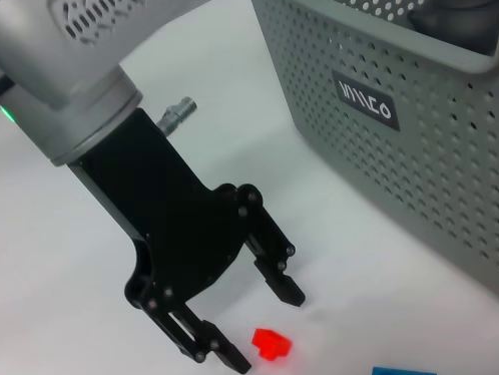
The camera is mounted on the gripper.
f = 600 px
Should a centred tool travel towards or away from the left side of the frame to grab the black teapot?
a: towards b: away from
b
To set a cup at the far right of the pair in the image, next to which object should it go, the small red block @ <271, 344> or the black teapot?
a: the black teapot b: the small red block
a
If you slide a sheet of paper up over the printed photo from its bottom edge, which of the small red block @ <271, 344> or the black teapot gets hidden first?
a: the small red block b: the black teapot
a
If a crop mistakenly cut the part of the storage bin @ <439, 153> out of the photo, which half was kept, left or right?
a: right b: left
b
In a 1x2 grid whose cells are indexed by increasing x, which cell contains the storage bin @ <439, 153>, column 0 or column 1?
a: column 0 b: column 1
b
